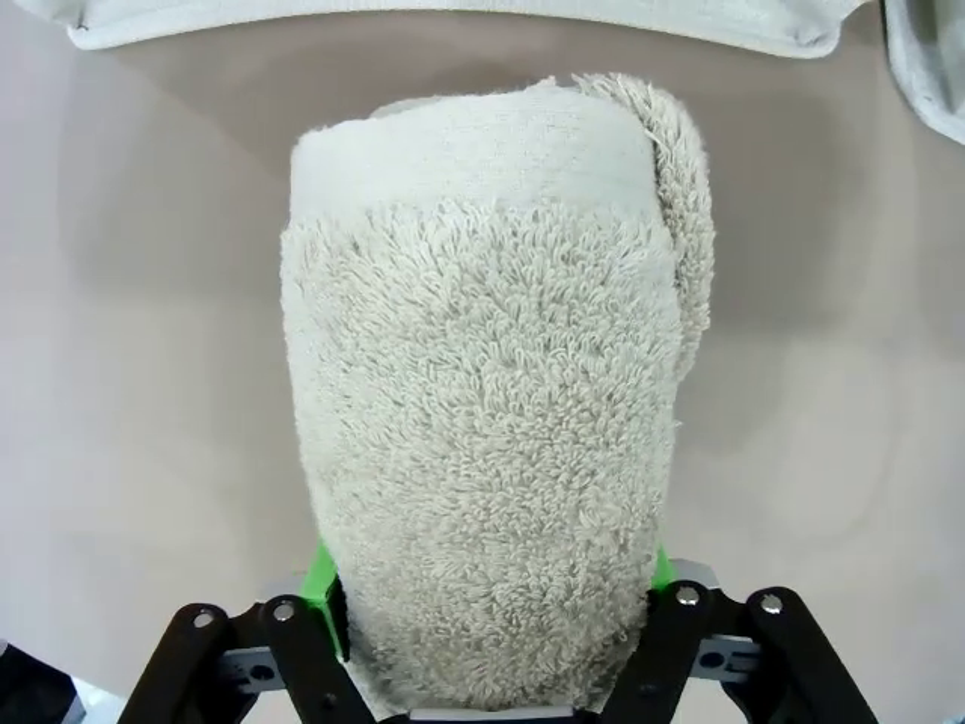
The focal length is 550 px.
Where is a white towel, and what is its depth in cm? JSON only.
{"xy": [498, 257], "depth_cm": 7.7}
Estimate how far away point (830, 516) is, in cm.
17.4
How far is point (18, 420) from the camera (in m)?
0.18
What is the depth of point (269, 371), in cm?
17.0
